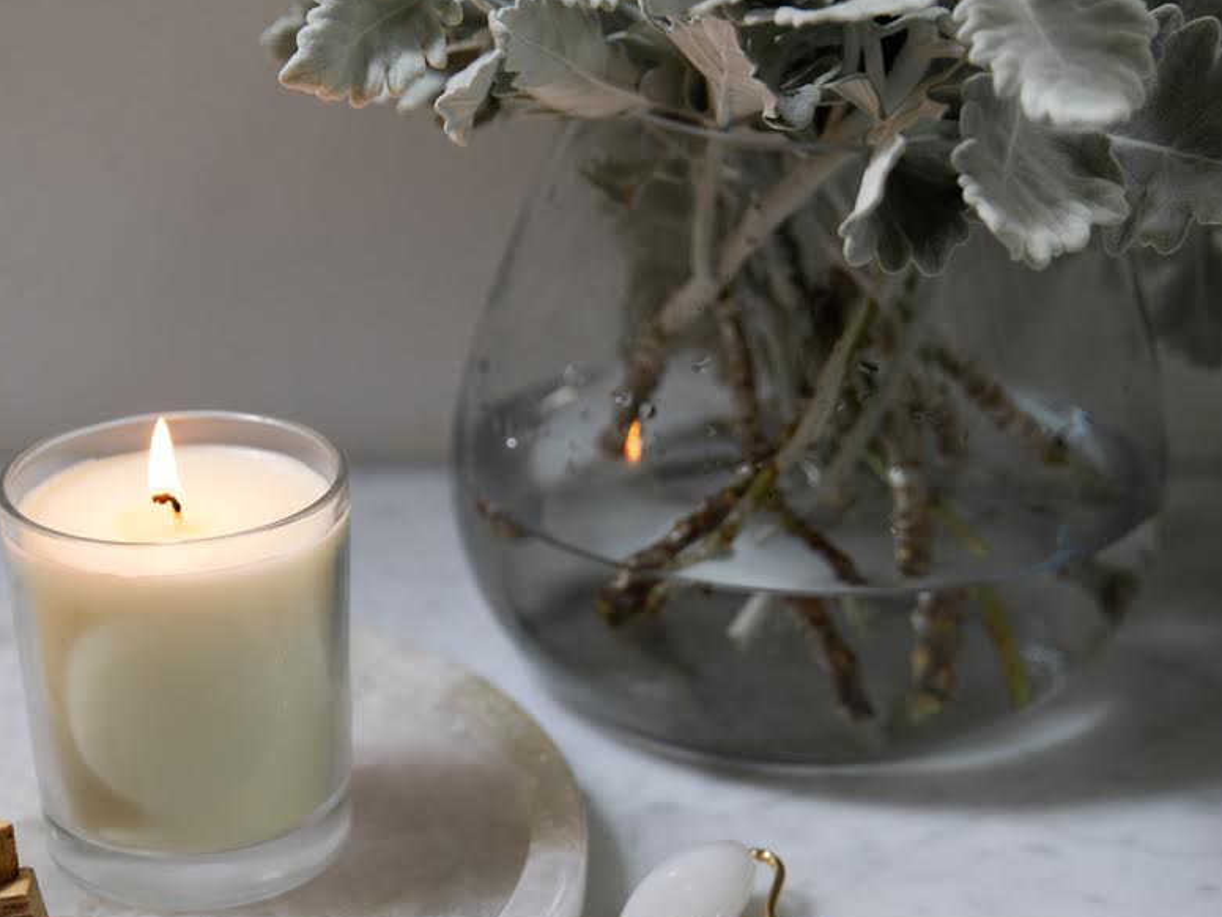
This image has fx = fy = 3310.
Let's figure out how wide the lit candle @ (185,653) is.
1) 7.0 cm
2) 4.4 cm
3) 2.7 cm
1
Let's figure out how wide the glass vase is.
1) 3.4 cm
2) 9.7 cm
3) 5.7 cm
4) 16.5 cm
4
Tell me how far it is between the glass vase @ (794,454) and the lit candle @ (185,653).
1) 149.1 cm
2) 69.7 cm
3) 15.2 cm
4) 32.6 cm
3
How long is it, the lit candle @ (185,653)?
1) 7.4 cm
2) 10.7 cm
3) 5.1 cm
4) 15.5 cm
2
